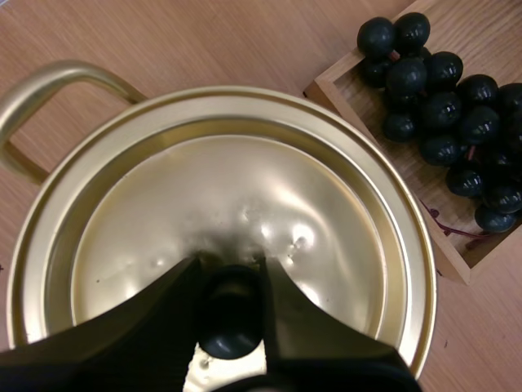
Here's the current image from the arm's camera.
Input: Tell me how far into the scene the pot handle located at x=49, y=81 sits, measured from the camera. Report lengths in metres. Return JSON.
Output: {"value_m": 0.102}
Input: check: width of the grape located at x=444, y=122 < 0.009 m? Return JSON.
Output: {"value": false}
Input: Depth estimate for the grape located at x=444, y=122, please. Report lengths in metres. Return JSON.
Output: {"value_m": 0.169}
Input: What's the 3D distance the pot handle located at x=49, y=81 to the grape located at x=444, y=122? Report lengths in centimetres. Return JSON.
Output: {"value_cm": 17.9}
